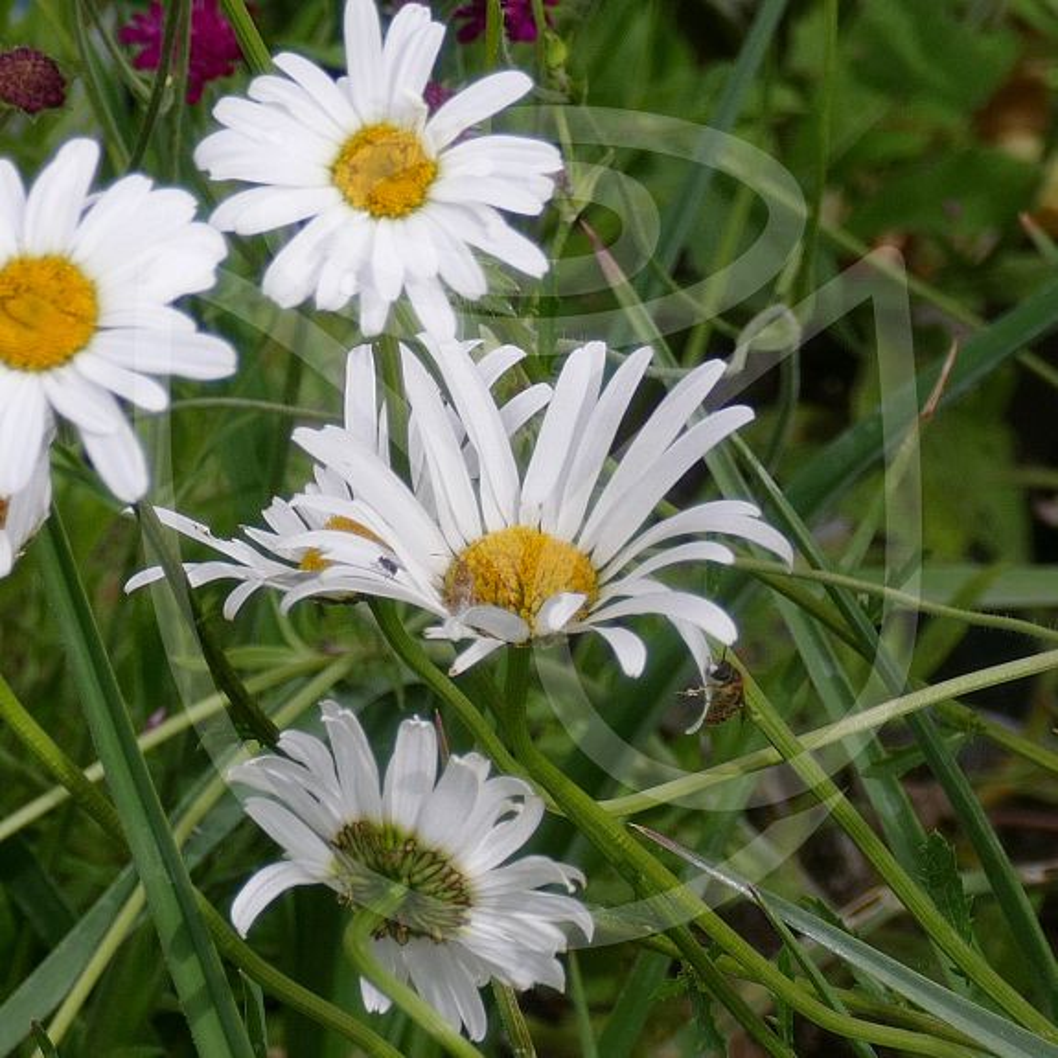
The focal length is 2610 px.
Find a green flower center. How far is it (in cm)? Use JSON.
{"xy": [407, 871], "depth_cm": 32.2}
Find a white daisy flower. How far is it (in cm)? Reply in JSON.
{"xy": [541, 510], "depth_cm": 32.8}
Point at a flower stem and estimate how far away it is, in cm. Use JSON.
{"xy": [440, 683], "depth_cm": 31.0}
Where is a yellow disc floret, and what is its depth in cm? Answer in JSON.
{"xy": [519, 573], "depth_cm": 31.7}
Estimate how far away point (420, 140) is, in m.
0.318
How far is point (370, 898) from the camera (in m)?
0.323
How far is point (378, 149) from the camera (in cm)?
31.7
